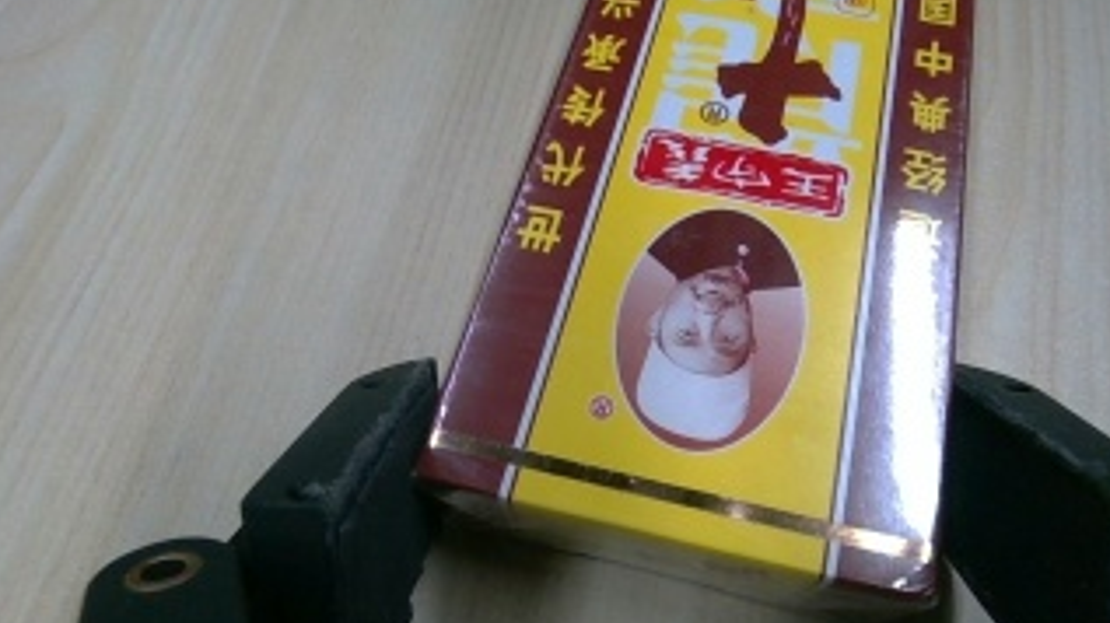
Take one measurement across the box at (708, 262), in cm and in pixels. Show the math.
Physical size ≈ 5.1 cm
Opposite edges: (500, 248), (954, 280)
Apparent size = √((954 − 500)² + (280 − 248)²) = 455 px
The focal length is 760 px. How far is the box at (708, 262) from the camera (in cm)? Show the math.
Distance from the camera = focal length × physical size / apparent size = 760 × 5.1 / 455 = 8.5 cm
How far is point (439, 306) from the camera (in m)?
0.124
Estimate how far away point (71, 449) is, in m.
0.113
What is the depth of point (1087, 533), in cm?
6.7
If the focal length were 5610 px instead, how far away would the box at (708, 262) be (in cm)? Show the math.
Distance from the camera = focal length × physical size / apparent size = 5610 × 5.1 / 455 = 62.9 cm
